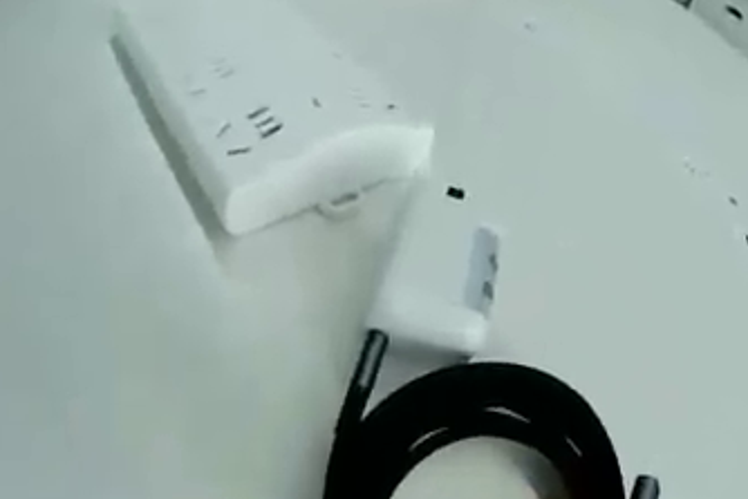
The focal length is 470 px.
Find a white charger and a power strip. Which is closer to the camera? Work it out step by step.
White charger: pixel (444, 267), depth ≈ 13.0 cm
Power strip: pixel (285, 128), depth ≈ 16.0 cm
Comparison: 13.0 < 16.0
Answer: white charger
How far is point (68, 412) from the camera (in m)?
0.133
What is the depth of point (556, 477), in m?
0.141
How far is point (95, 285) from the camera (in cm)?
15.6
